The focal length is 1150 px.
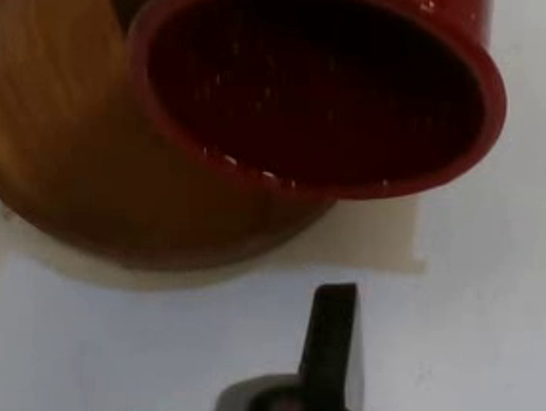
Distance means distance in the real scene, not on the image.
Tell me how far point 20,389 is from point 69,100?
91 mm

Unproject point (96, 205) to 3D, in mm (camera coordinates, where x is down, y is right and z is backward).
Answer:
(0, -55, -371)

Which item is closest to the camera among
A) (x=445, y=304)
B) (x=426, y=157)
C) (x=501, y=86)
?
(x=501, y=86)

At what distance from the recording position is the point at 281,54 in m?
0.349

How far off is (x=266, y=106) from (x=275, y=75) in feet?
0.036

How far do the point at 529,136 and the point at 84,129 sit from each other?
14.6 centimetres

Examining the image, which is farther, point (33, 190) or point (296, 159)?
point (33, 190)

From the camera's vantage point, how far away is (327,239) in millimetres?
374

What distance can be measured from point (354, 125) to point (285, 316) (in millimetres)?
66

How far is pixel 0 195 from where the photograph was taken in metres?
0.373

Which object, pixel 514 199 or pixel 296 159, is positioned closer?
pixel 296 159

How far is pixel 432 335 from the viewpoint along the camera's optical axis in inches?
14.09

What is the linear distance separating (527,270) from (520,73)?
7.3 centimetres

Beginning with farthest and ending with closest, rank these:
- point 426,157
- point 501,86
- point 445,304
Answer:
point 445,304 > point 426,157 > point 501,86

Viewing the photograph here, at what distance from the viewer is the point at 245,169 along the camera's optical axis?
331 mm

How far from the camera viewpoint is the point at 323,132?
338 millimetres

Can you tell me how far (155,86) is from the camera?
308mm

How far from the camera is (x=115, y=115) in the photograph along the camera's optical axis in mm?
379

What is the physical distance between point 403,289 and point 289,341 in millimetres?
39

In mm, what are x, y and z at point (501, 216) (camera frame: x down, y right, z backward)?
(4, 74, -372)

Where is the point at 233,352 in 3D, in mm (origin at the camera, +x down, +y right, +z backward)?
(45, -12, -361)

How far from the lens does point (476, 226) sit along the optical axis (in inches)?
14.62
